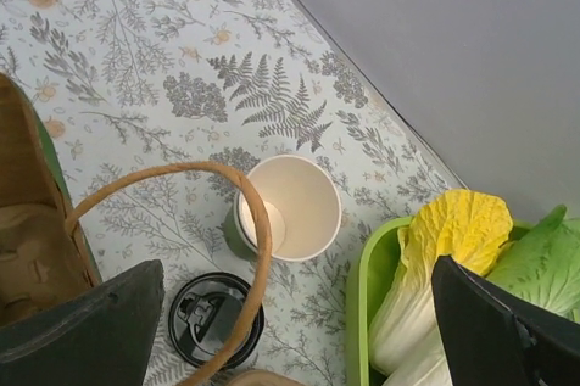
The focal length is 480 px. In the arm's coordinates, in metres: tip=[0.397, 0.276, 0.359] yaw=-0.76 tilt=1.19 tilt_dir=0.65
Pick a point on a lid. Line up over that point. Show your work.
Lid: at (206, 307)
Where the gripper would land: (173, 323)
Offset right in the image ≈ 0.029 m
Offset up in the image ≈ 0.016 m
Image right, in the arm's axes = (cos(yaw), sin(yaw)) = (cos(-0.76), sin(-0.76)) = (0.725, -0.689)
Image up, in the arm's axes = (-sin(yaw), cos(yaw)) = (0.689, 0.725)
Move = offset right · image right + offset up · image up = 0.029 · (0.725, -0.689) + 0.016 · (0.689, 0.725) = (0.032, -0.008) m
Target = tip + move = (0.397, 0.276) + (0.032, -0.008) = (0.429, 0.268) m
Length of the move = √(0.032² + (-0.008)²) = 0.033 m
Lined up before moving (within 0.02 m)? 0.033 ≥ 0.02, so no
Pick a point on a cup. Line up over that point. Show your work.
Cup: at (300, 197)
Where the gripper would land: (173, 323)
Offset right in the image ≈ 0.087 m
Offset up in the image ≈ 0.102 m
Image right, in the arm's axes = (cos(yaw), sin(yaw)) = (cos(-0.76), sin(-0.76)) = (0.725, -0.689)
Image up, in the arm's axes = (-sin(yaw), cos(yaw)) = (0.689, 0.725)
Move = offset right · image right + offset up · image up = 0.087 · (0.725, -0.689) + 0.102 · (0.689, 0.725) = (0.133, 0.014) m
Target = tip + move = (0.397, 0.276) + (0.133, 0.014) = (0.530, 0.290) m
Length of the move = √(0.133² + 0.014²) = 0.134 m
Lined up before moving (within 0.02 m)? 0.134 ≥ 0.02, so no
